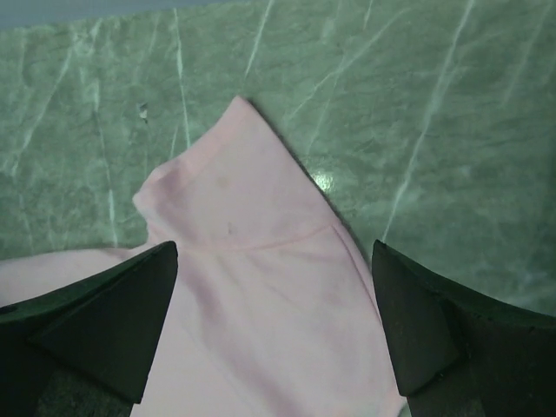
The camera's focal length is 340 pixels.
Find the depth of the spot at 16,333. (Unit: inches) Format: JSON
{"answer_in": 2.4}
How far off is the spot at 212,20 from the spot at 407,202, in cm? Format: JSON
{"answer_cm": 22.1}
